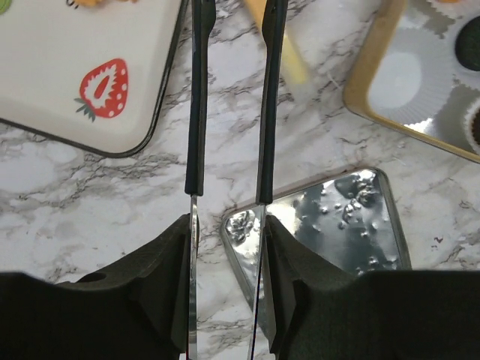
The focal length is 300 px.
TCP lateral offset to the tan stick at pixel (289, 52): Right 4.9cm
the tan stick at pixel (289, 52) distance from viewpoint: 26.1cm
